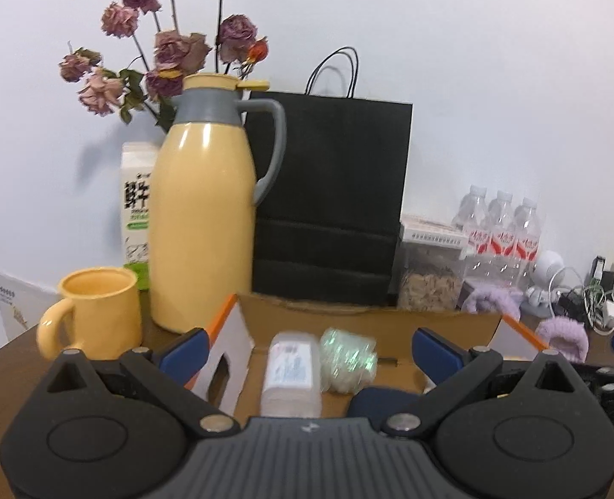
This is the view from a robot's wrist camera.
distance camera to the surface at [494, 15] ... 45 cm
shallower of the surface at [511, 149] and the surface at [189, 229] ... the surface at [189, 229]
deeper of the surface at [509, 15] and the surface at [89, 315] ... the surface at [509, 15]
the surface at [260, 287] depth (from camera) ... 50 cm
camera range to the surface at [471, 46] ... 48 cm
true distance the surface at [471, 46] to the surface at [494, 15] ... 12 cm
